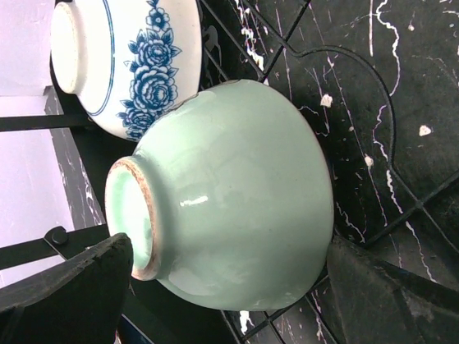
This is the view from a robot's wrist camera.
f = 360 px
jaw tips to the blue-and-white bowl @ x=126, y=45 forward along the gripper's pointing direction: 9.6 centimetres
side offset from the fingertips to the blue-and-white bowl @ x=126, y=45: 5.3 centimetres to the left
